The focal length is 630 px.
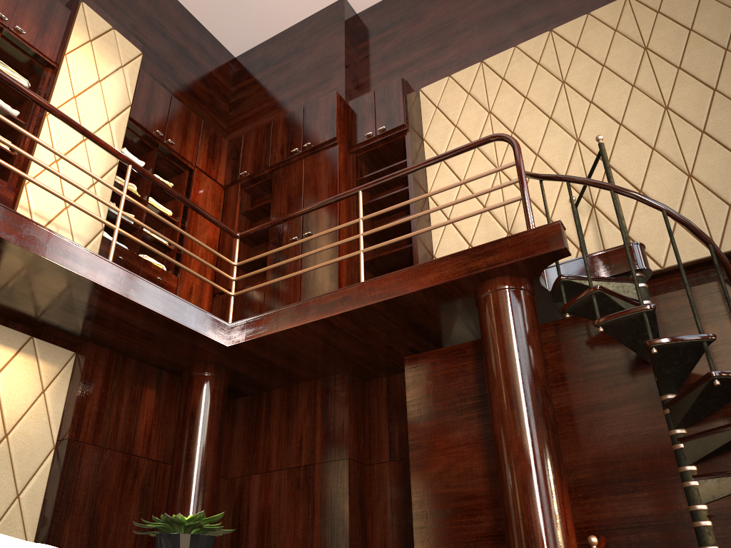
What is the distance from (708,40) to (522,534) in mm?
3609

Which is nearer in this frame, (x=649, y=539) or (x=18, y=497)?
(x=649, y=539)

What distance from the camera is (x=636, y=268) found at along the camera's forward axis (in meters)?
3.30

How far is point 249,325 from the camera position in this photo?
4048 millimetres

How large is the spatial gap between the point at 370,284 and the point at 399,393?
1.15 metres

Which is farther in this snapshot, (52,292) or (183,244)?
(183,244)

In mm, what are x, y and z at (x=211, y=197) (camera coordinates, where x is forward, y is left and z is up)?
(5636, 1370, 683)

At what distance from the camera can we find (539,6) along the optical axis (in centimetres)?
539

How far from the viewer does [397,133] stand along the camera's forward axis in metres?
5.21

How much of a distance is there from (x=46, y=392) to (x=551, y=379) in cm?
288

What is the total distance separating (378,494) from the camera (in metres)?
4.23

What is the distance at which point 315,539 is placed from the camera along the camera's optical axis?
406 cm

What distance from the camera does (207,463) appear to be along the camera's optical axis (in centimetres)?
402

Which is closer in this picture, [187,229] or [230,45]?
[187,229]

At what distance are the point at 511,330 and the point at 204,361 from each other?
2.15m

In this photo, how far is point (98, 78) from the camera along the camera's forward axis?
15.7 feet

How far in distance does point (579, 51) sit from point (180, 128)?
336cm

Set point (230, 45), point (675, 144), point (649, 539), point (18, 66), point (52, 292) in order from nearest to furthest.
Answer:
1. point (649, 539)
2. point (52, 292)
3. point (675, 144)
4. point (18, 66)
5. point (230, 45)

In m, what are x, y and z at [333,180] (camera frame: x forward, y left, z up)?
(5.14, 0.26, 0.76)

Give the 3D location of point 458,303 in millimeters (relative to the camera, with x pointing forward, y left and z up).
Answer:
(3602, -530, -169)

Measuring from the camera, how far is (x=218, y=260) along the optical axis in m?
5.43

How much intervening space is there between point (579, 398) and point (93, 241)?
3.25m

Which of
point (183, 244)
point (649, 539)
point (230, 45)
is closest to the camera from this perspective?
point (649, 539)
